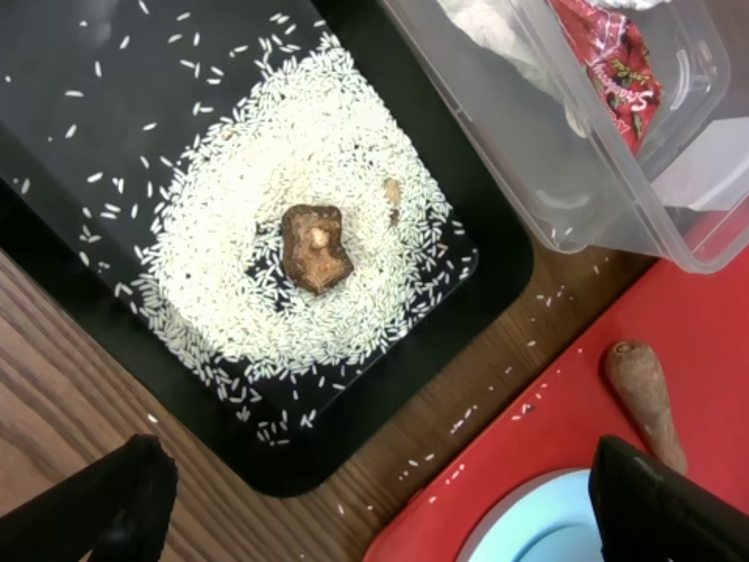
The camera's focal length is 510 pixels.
1. Which side of the red wrapper at (603, 33) is its near side to the gripper, left or right, as the camera sees it?
left
2. Would a gripper entering from the left border of the photo reach the red tray at (734, 325) sooner than one entering from the right border?
no
3. If the image were rotated by four quarter turns, would the red wrapper at (603, 33) sit on the right or left?
right
4. In a 1x2 grid whose cells are indexed by increasing x, which cell contains the red tray at (734, 325), column 0 or column 1?
column 1
